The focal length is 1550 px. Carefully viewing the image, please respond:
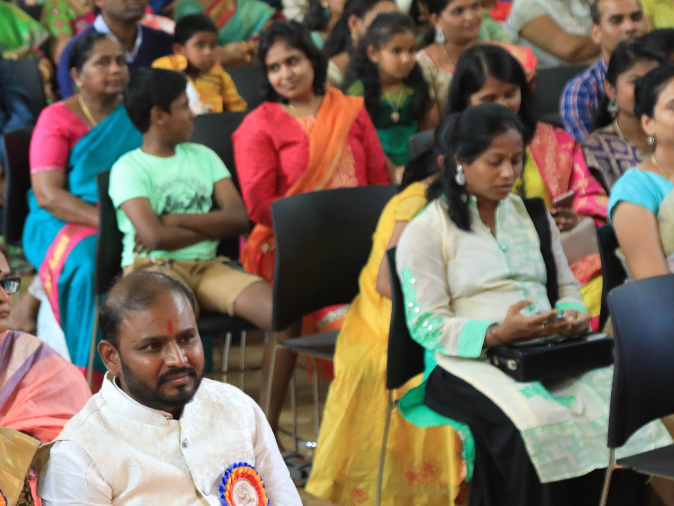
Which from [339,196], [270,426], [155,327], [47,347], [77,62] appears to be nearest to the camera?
[155,327]

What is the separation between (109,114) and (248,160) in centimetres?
55

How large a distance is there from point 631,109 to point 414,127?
0.92 meters

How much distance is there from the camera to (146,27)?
607cm

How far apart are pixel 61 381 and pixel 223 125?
7.64 feet

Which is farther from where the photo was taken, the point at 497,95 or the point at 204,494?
the point at 497,95

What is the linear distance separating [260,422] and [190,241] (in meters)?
1.97

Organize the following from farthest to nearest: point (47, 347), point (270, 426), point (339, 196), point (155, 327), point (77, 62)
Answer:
point (77, 62)
point (339, 196)
point (270, 426)
point (47, 347)
point (155, 327)

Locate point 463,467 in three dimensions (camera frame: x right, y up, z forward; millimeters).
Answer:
(322, -547, 4015)

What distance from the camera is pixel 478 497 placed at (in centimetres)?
364

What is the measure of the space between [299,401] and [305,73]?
1.06m

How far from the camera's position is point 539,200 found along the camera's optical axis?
12.8ft

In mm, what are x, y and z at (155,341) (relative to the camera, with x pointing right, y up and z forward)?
(-291, -142, 2475)

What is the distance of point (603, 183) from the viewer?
486 centimetres

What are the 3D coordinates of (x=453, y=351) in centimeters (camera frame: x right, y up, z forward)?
(27, -23, 368)

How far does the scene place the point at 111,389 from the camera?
2526 millimetres

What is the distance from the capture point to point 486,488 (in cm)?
363

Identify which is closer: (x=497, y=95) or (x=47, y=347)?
(x=47, y=347)

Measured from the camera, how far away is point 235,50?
6.97 meters

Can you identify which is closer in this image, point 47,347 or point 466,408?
point 47,347

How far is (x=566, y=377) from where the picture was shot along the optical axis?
3738 millimetres

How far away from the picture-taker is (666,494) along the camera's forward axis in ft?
12.7

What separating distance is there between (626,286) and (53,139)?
2.20 m
